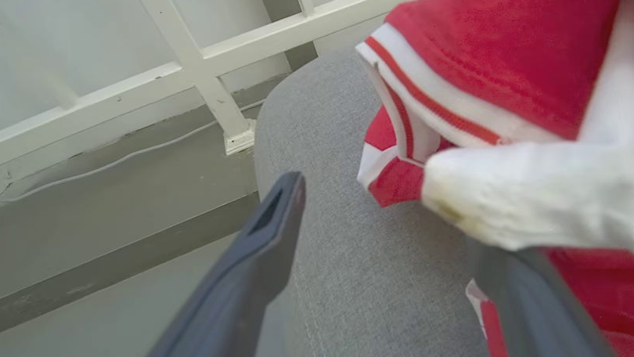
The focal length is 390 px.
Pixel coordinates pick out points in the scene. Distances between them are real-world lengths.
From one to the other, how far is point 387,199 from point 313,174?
91 mm

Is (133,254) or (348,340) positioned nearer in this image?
(348,340)

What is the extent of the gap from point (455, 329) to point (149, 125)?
2.902 feet

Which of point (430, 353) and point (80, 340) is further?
point (80, 340)

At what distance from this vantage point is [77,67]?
84.2 centimetres

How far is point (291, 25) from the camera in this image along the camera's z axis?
0.617 metres

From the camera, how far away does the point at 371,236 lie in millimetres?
213

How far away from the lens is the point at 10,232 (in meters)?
0.801

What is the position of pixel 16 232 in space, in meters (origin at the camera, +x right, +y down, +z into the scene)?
(-0.570, 0.102, 0.796)

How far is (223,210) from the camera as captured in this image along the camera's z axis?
668mm

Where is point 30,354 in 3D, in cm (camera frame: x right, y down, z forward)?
(-46.4, 28.5, 68.5)

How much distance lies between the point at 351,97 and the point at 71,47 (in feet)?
2.500

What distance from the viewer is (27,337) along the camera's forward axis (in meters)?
0.712

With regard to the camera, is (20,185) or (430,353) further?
(20,185)

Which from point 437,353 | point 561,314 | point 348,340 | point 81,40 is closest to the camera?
point 561,314

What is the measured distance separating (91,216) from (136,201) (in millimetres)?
92

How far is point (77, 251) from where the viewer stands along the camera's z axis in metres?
0.702

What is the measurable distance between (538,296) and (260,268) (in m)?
0.054

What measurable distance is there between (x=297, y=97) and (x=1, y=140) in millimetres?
569

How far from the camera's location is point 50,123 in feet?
2.108

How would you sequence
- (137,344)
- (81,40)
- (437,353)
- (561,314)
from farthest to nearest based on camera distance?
(81,40)
(137,344)
(437,353)
(561,314)

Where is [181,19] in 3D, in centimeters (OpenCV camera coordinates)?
(-20.0, -23.7, 58.1)

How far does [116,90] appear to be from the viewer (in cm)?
64.0
